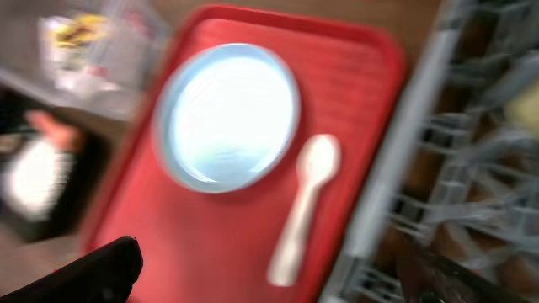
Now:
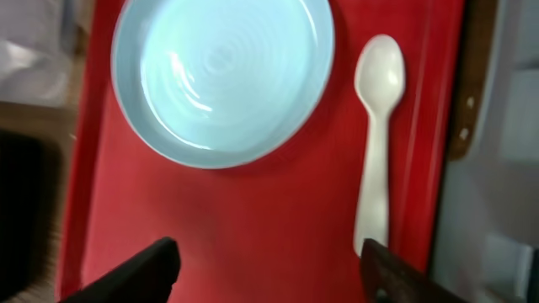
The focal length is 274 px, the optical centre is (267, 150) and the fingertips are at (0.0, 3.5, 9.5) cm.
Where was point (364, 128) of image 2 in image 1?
[295, 191]
